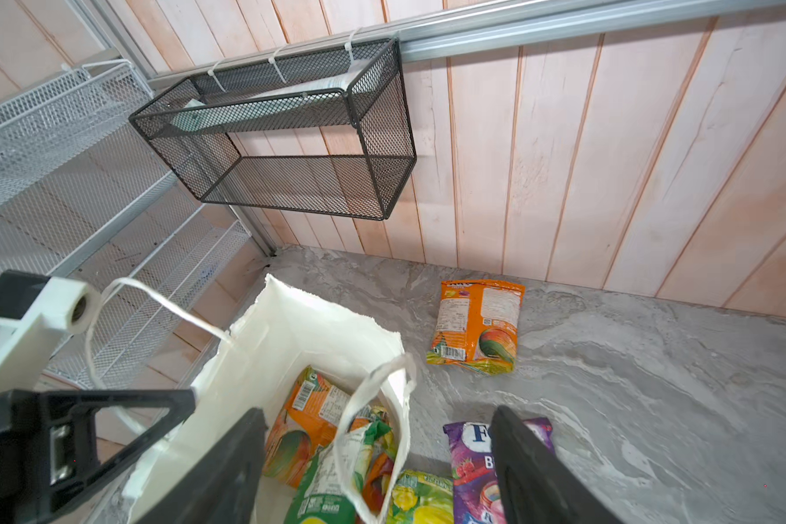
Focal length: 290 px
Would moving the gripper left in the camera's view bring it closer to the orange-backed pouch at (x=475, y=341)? no
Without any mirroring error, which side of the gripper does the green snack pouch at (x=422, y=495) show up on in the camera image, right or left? right
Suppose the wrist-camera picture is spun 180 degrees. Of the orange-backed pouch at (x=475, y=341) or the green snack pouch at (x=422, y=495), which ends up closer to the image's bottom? the orange-backed pouch
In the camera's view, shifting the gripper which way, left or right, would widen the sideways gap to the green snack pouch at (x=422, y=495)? left
